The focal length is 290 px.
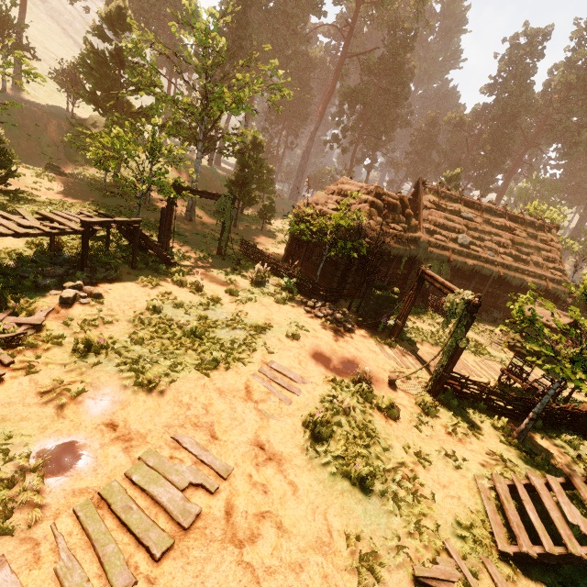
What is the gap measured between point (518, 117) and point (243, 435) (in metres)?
63.9

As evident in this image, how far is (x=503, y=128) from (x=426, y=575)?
64.3 metres

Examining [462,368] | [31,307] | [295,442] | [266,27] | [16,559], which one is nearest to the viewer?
[16,559]

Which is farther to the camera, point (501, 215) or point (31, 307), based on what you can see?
point (501, 215)

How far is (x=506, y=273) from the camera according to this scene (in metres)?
20.9

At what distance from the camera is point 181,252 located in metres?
16.1

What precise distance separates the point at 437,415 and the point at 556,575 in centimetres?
401

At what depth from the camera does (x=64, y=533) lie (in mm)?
4211

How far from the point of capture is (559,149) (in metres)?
52.4

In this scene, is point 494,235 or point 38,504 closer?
point 38,504

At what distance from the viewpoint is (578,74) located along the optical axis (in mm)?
43469

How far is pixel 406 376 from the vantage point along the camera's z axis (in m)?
10.1

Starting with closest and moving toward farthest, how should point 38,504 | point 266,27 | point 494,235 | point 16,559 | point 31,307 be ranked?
point 16,559, point 38,504, point 31,307, point 494,235, point 266,27

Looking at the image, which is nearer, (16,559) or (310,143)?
(16,559)

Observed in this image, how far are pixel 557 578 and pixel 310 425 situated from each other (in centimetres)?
526

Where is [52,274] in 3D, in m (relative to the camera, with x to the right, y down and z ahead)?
(-7.54, -0.59, 9.19)

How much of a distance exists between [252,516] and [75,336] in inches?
246

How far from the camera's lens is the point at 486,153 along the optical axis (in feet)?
168

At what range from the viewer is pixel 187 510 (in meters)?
4.84

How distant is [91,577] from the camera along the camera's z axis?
153 inches

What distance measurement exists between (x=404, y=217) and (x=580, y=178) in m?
67.2

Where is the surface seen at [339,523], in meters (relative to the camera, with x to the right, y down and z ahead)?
(0.86, 4.25, 5.43)

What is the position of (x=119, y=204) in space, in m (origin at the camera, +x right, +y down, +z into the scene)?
(-13.12, -6.75, 22.16)
